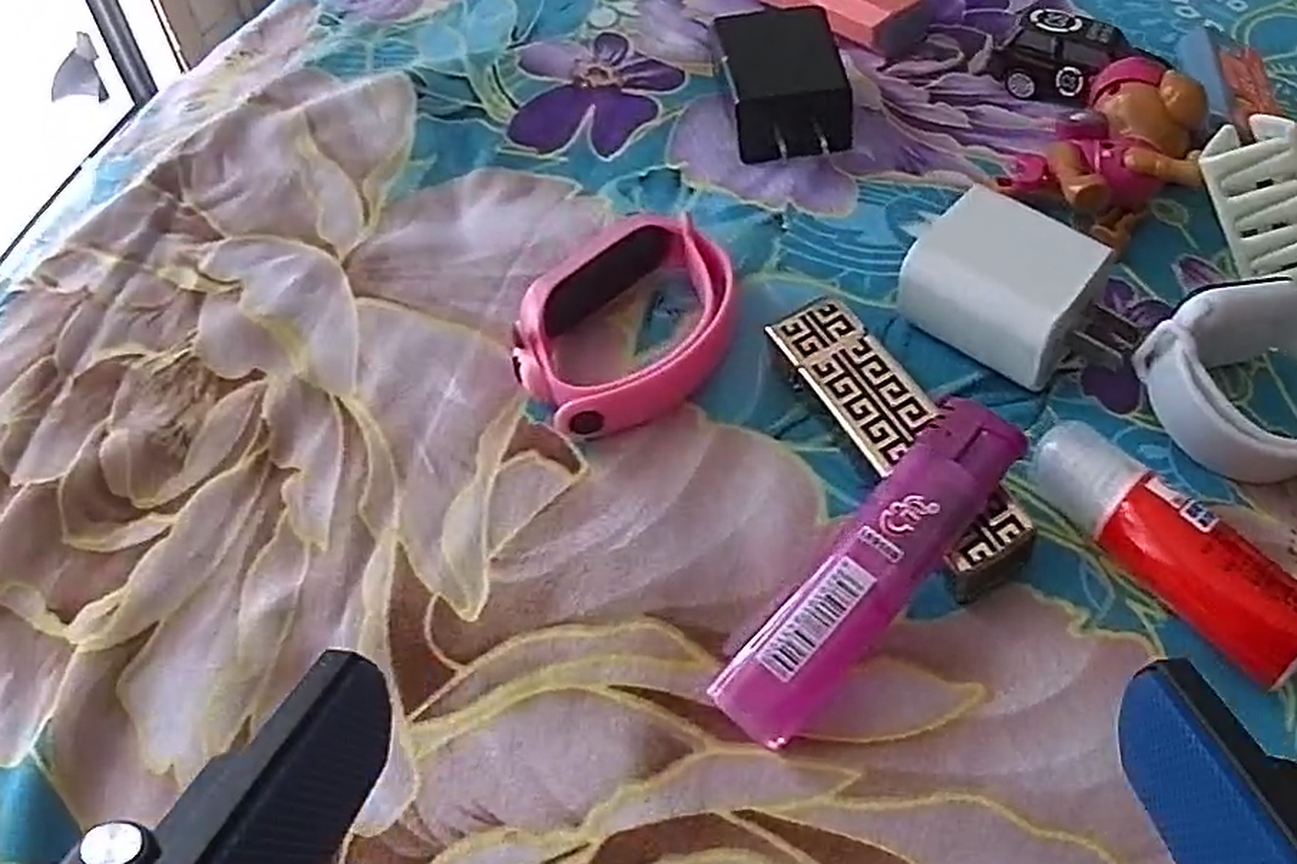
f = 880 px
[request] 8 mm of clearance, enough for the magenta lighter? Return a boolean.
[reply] False
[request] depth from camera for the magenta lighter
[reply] 169 mm
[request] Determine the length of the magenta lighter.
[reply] 79 mm
